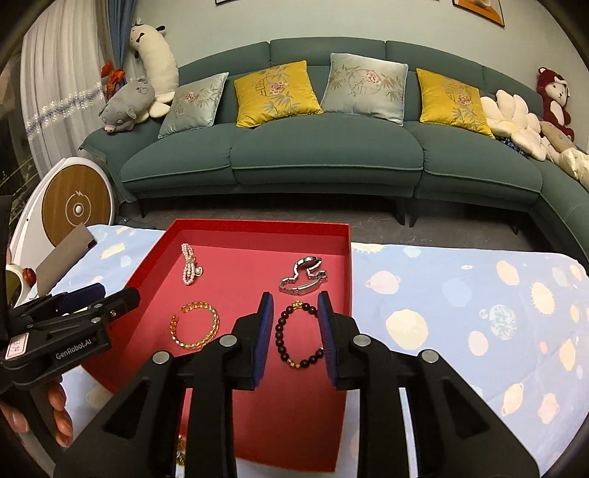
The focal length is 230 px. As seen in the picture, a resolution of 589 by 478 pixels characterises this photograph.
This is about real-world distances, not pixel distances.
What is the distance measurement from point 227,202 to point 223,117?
50.4cm

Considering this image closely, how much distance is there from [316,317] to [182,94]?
145.6 centimetres

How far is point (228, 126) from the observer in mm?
987

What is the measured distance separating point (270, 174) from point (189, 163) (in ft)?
1.172

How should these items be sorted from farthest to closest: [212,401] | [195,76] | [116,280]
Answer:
[195,76], [116,280], [212,401]

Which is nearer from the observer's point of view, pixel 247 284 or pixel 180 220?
pixel 247 284

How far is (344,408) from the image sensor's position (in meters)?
0.112

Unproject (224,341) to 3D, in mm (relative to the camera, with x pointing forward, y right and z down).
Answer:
(73, -25, 37)

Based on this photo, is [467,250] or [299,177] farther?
[299,177]

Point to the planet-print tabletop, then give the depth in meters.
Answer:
[460,313], 0.194 meters

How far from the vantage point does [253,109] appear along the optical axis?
966 millimetres

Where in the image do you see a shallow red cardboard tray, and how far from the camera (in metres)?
[333,265], 0.270 metres

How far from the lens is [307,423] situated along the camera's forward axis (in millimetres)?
138

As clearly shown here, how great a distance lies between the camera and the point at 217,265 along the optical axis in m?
0.286

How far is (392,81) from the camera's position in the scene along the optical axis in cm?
83.4

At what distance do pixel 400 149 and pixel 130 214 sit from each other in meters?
1.563

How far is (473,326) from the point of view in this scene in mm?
177

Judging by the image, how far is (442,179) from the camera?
660 mm

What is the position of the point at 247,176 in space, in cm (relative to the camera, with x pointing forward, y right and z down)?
(81.4, -17.5, -23.3)
